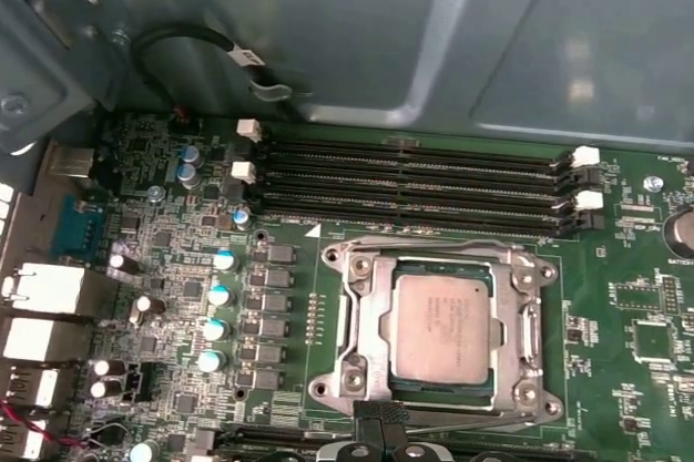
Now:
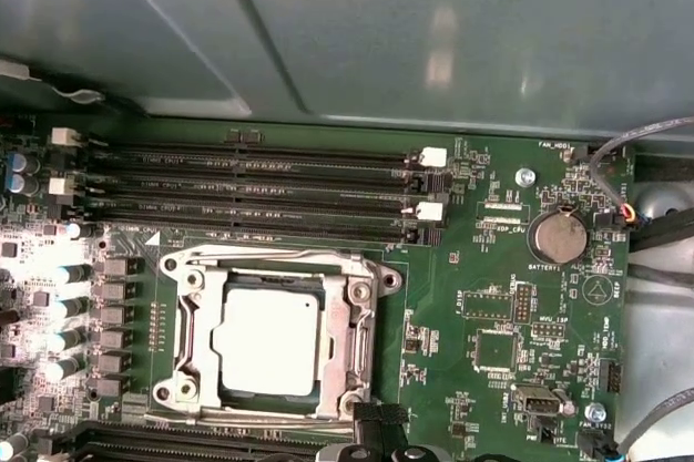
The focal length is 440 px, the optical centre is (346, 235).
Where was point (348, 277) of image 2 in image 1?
[512, 265]
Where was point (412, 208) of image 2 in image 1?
[564, 204]
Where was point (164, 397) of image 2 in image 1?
[322, 393]
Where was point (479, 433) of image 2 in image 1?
[651, 429]
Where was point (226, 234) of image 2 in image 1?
[387, 227]
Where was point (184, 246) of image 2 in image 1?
[345, 238]
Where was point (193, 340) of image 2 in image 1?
[359, 328]
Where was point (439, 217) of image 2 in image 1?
[600, 205]
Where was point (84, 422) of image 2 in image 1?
[229, 425]
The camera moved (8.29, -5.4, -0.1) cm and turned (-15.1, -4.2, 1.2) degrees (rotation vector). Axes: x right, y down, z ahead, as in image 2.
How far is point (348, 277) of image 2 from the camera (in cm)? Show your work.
In image 1: (512, 265)
Lens distortion: small
Without the rotation = (512, 265) rotated by (15.1, 4.2, -1.2) degrees = (553, 143)
Disparity in x = 553 − 348 = 205 px
Pixels from centre = 553 − 346 = 207 px
Depth = (focal length × move right − pixels from centre × move ahead) ÷ disparity = (440 × 8.29 − 207 × (-0.1)) ÷ 205 = (3647.6 − (-20.7)) ÷ 205 = 3668.3 ÷ 205 = 17.9 cm
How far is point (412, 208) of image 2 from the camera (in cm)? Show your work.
In image 1: (564, 204)
Lens distortion: small
Without the rotation = (564, 204) rotated by (15.1, 4.2, -1.2) degrees = (618, 73)
Disparity in x = 618 − 412 = 206 px
Pixels from centre = 618 − 346 = 272 px
Depth = (focal length × move right − pixels from centre × move ahead) ÷ disparity = (440 × 8.29 − 272 × (-0.1)) ÷ 206 = (3647.6 − (-27.2)) ÷ 206 = 3674.8 ÷ 206 = 17.8 cm
